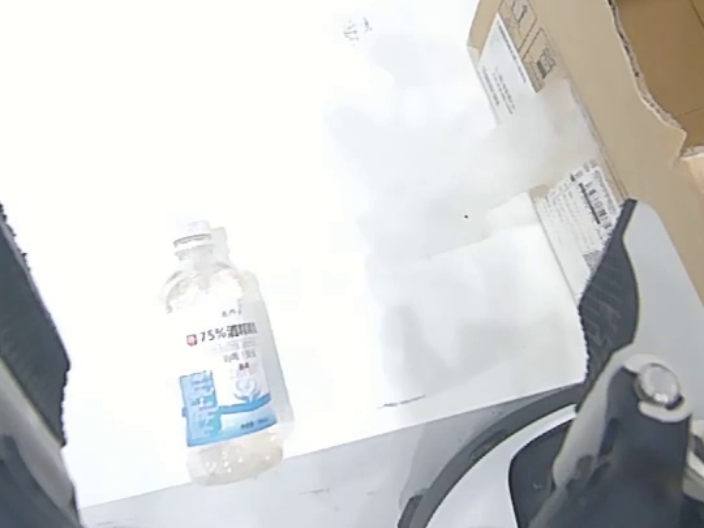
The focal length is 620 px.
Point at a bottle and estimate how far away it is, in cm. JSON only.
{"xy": [213, 305], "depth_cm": 44.1}
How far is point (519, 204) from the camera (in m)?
0.453
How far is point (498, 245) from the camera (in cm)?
44.5
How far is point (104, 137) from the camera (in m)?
0.482
